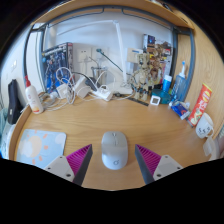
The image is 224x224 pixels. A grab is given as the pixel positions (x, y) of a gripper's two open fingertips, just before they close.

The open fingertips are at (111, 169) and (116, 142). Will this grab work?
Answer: No

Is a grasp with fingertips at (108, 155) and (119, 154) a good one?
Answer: No

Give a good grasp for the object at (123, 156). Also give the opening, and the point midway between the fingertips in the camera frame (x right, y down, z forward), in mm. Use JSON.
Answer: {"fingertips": [[97, 149], [130, 150]], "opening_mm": 85, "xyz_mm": [5, 101, 212]}

